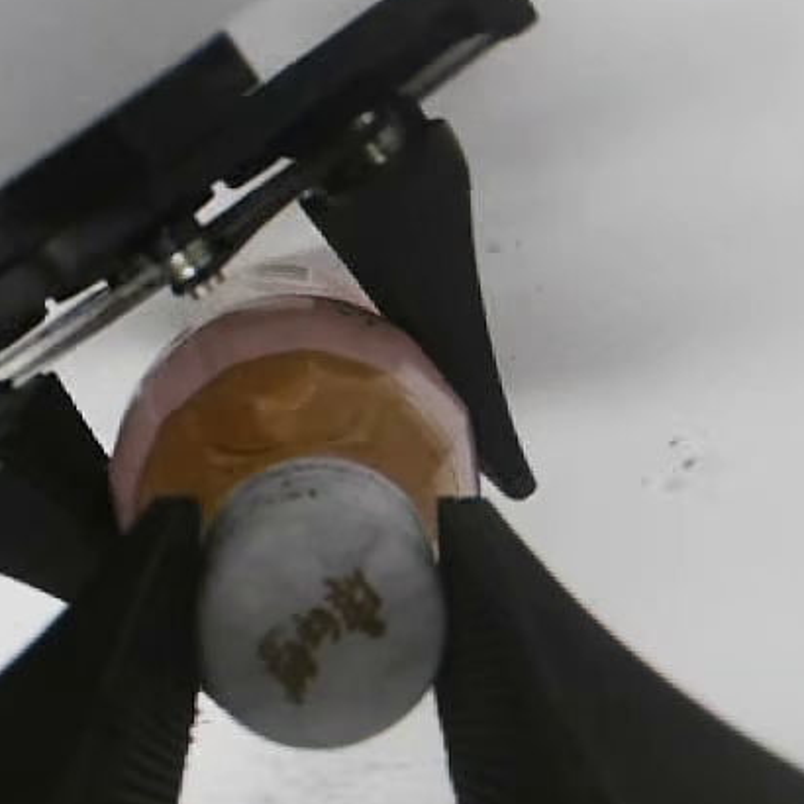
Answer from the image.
- How far the fingers are from the cap near x=322, y=608 (cm)?
- 1.7 centimeters
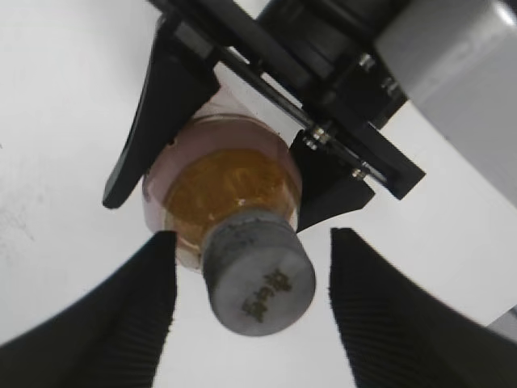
- How far the fingers are from the grey-white cap near x=258, y=272?
(A) 1.1 centimeters (B) 2.3 centimeters (C) 0.5 centimeters
- B
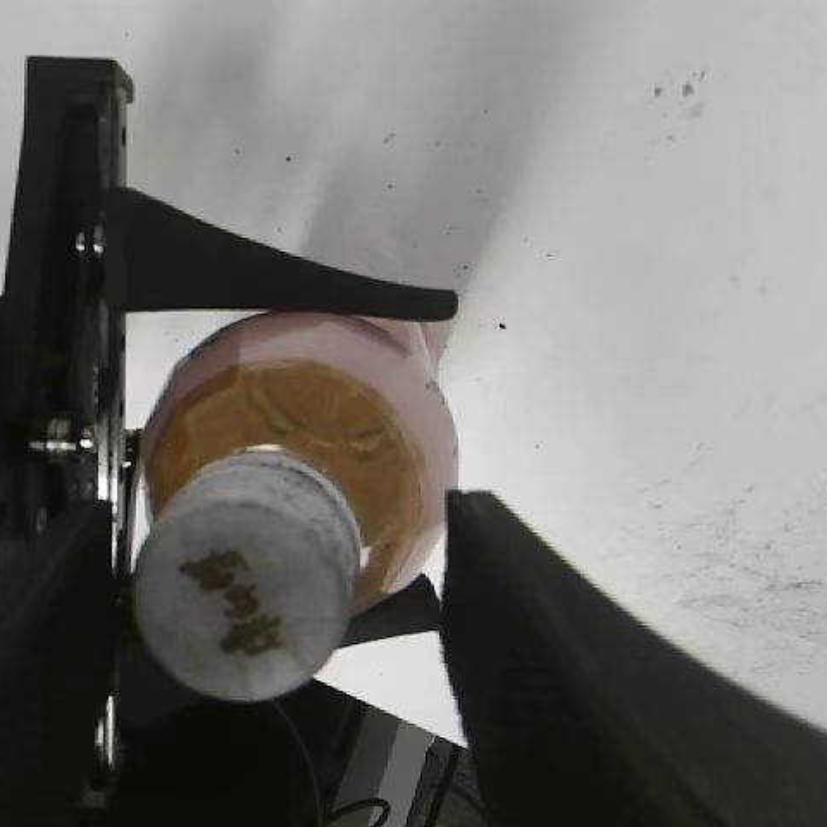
- How far the fingers are from the bottle near x=304, y=422?
(A) 2.8 centimeters (B) 4.2 centimeters
- A
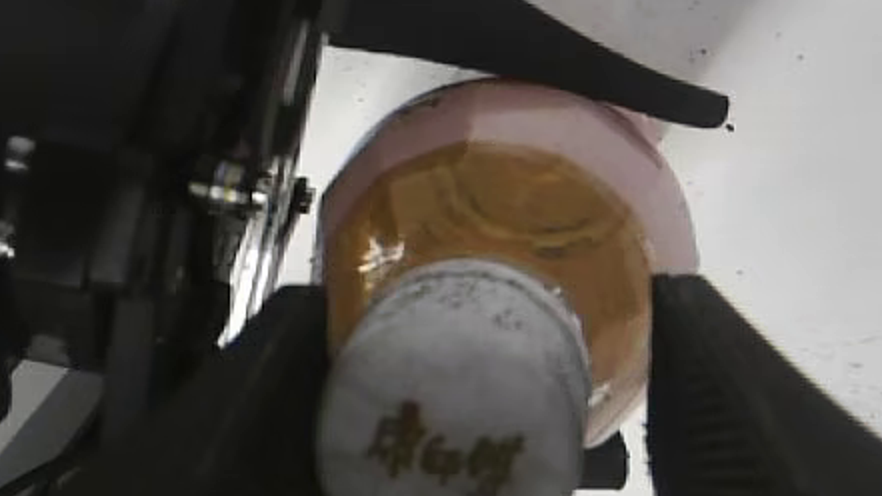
- How far the fingers are from the cap near x=449, y=439?
(A) 2.2 centimeters (B) 4.0 centimeters (C) 7.1 centimeters
- A
